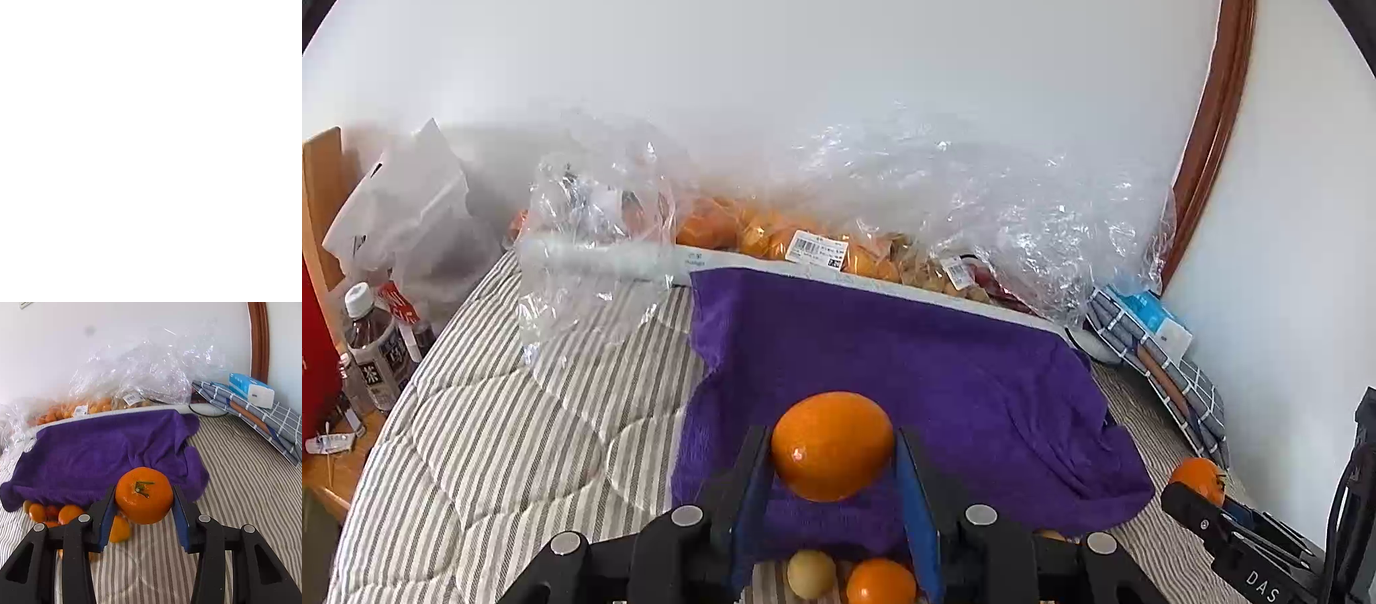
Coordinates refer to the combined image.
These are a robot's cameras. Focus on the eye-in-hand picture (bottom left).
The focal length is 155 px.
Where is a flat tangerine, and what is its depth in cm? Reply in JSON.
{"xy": [144, 498], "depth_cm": 9.6}
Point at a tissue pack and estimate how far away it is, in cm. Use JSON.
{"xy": [251, 389], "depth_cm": 29.2}
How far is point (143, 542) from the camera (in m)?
0.163
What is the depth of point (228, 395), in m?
0.289
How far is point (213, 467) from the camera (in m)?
0.237
